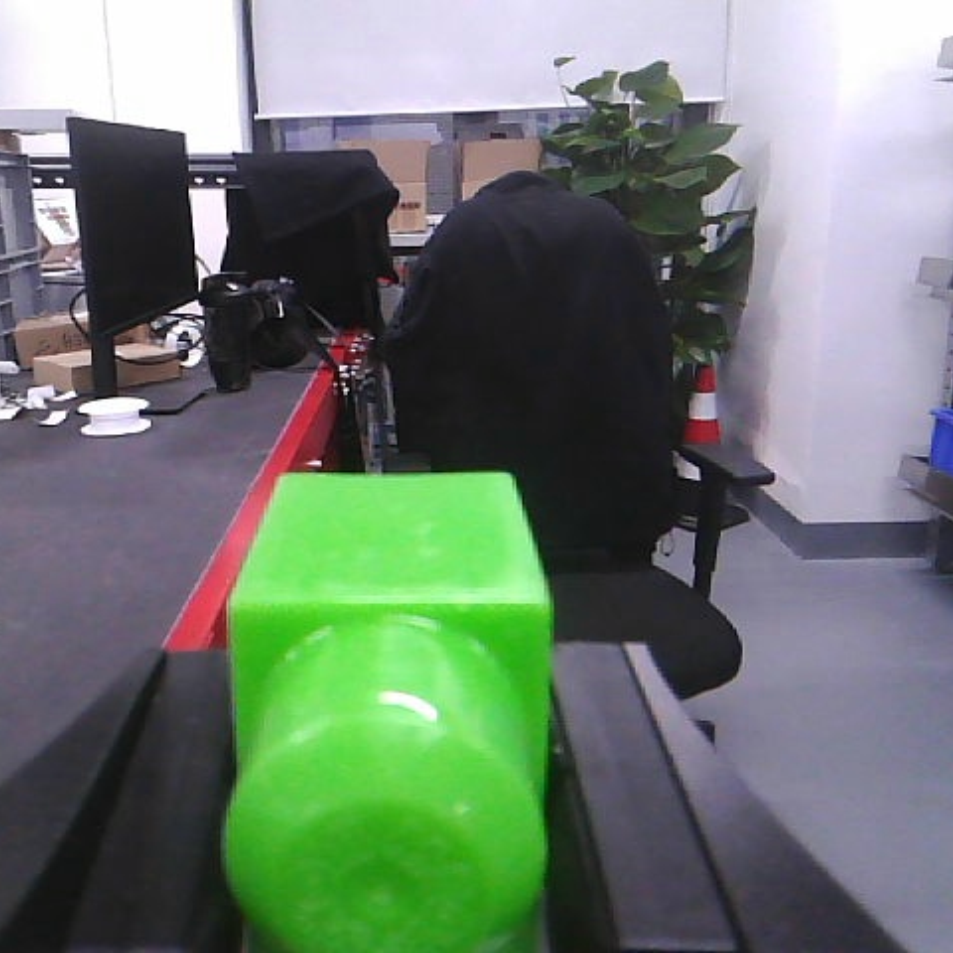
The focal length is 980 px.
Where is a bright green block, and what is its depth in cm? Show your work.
Location: (390, 576)
Endpoints: (232, 709), (550, 716)
Size in the image = √((550 - 232)² + (716 - 709)²) = 318 px
Actual size ≈ 2.9 cm
Depth = focal length × actual size / size in the image = 980 × 2.9 / 318 = 8.9 cm
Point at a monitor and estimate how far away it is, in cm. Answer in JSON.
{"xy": [132, 221], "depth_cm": 167.1}
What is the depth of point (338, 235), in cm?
248.5
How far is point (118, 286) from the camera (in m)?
1.589
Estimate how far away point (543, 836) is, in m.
0.083
